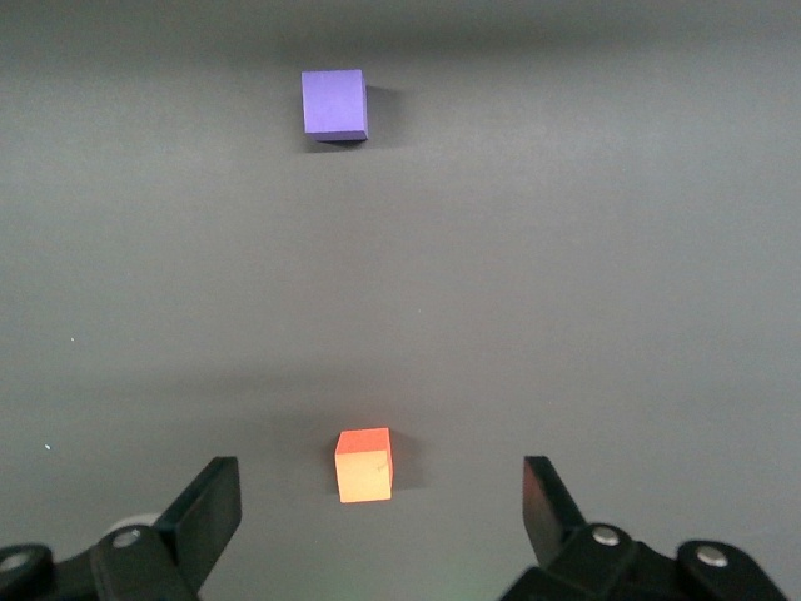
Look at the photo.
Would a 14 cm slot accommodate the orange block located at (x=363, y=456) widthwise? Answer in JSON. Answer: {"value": true}
